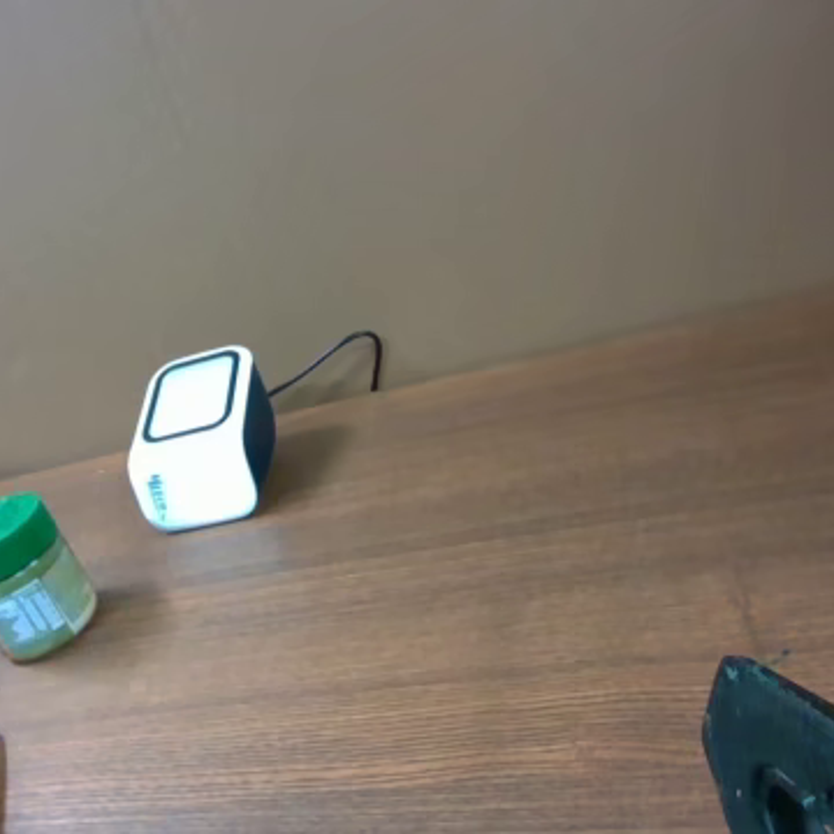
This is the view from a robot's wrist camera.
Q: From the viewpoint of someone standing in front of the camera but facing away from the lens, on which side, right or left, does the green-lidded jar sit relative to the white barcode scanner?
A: left
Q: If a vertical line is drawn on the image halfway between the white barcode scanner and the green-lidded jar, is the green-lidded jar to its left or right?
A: left
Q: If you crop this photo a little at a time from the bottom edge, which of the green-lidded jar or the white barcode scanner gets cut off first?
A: the green-lidded jar
